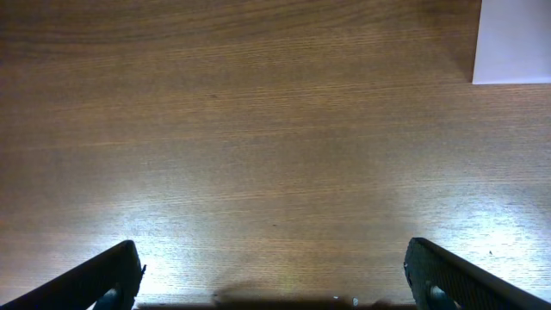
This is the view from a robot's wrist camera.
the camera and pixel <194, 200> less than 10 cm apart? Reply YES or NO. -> NO
